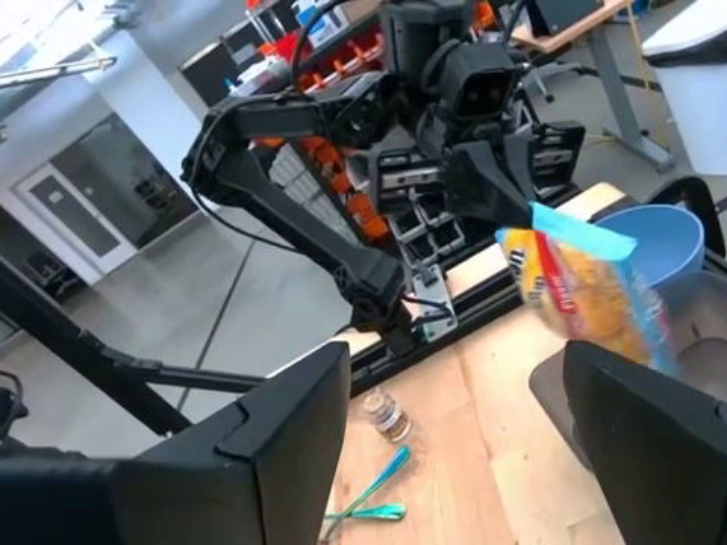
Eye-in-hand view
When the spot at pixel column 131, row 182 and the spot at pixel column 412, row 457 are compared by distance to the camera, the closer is the spot at pixel column 412, row 457.
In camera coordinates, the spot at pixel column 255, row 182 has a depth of 0.63m.
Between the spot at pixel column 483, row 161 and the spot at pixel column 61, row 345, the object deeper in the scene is the spot at pixel column 61, row 345.
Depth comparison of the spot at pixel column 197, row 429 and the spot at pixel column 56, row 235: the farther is the spot at pixel column 56, row 235.
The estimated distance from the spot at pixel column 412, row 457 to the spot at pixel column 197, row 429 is 0.54m.
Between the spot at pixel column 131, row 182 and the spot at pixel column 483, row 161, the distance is 5.63m.
